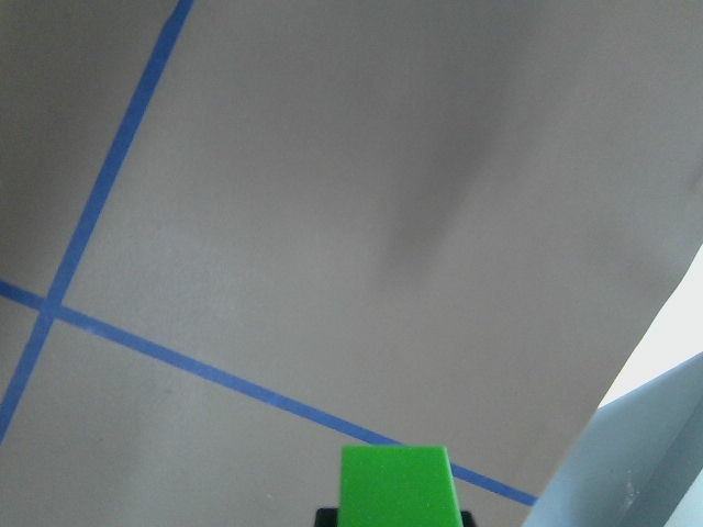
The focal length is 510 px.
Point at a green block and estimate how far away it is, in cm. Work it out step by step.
Location: (393, 485)
Edges: (341, 486), (453, 486)
Size in the image = 453 - 341 = 112 px
True size ≈ 3.0 cm
Distance = focal length × true size / size in the image = 510 × 3.0 / 112 = 13.7 cm
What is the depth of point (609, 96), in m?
0.35
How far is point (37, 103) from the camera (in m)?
0.30
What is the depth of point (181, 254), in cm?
33.4
